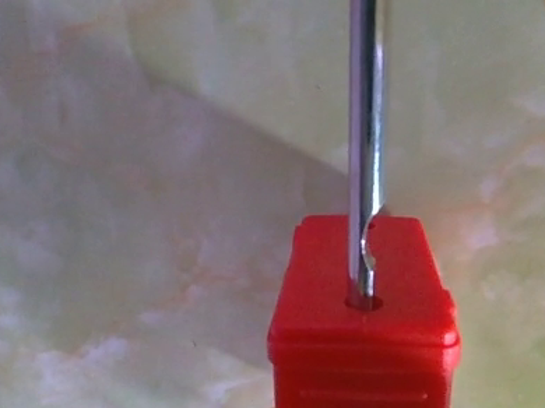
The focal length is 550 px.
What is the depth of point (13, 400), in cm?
15.5
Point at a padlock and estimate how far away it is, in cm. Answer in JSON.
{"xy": [362, 375], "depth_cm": 5.9}
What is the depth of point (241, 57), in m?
0.10
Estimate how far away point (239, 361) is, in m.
0.12
